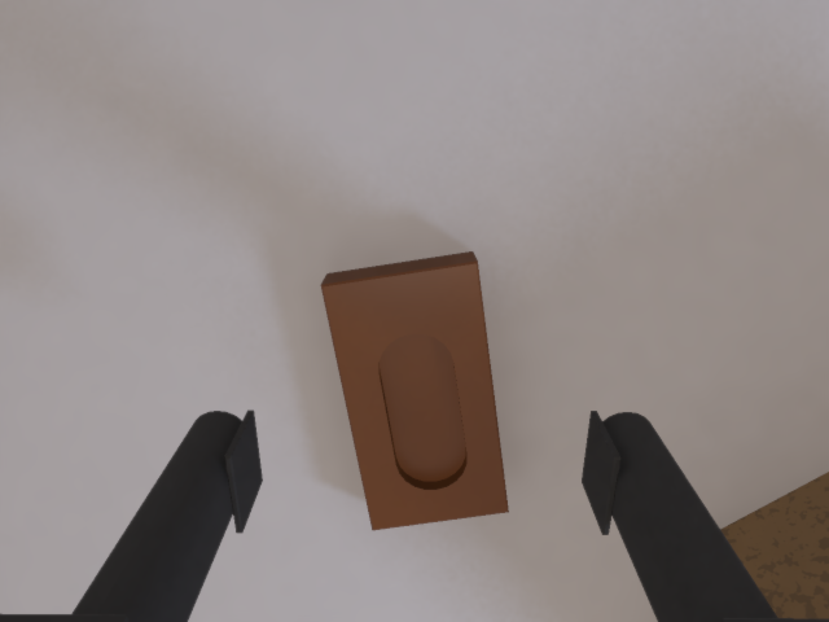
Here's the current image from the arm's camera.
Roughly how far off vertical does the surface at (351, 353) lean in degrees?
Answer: Around 90 degrees
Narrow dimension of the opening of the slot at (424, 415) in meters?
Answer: Around 0.019 m
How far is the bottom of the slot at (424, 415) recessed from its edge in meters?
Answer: Around 0.004 m
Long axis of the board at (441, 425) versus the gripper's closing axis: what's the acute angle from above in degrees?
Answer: Around 81 degrees
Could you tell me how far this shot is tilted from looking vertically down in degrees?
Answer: Around 18 degrees
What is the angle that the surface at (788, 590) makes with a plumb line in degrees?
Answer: Around 0 degrees
